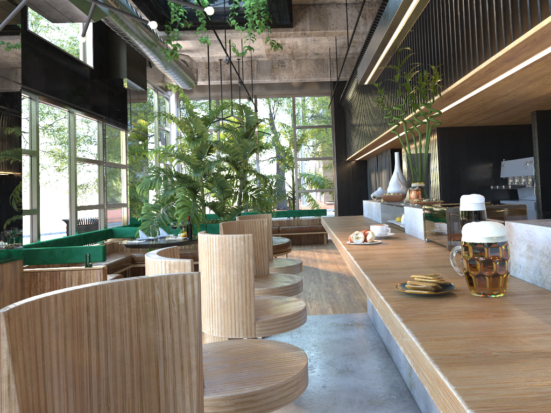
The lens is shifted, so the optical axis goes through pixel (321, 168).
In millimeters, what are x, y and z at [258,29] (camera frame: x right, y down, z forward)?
(-874, -1914, 6599)

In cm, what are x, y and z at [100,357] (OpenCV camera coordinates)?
(-49, 42, 106)

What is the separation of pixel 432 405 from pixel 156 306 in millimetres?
1639

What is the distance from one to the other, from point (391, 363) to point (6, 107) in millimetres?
4193

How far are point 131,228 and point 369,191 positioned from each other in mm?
5711

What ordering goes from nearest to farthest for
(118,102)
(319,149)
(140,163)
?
1. (118,102)
2. (140,163)
3. (319,149)

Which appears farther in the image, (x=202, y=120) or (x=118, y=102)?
(x=202, y=120)

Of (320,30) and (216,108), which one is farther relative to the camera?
(216,108)

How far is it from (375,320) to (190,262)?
2858 mm

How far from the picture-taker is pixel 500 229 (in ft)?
3.56

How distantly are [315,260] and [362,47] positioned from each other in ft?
13.3

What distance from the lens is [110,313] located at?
109cm

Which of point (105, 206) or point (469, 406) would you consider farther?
point (105, 206)

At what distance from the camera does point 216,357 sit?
1.75m

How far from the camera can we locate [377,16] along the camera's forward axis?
6068 mm

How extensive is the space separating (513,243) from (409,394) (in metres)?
1.72

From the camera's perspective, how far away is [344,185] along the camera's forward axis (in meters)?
11.9

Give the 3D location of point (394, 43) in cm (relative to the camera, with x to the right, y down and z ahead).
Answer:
(51, -87, 332)

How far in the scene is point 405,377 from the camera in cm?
285

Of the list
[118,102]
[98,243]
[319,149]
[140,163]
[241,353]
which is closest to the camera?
[241,353]

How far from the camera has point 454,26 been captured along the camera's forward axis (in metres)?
3.52

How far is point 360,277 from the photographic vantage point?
1.54 metres

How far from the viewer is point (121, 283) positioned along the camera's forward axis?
3.66 ft
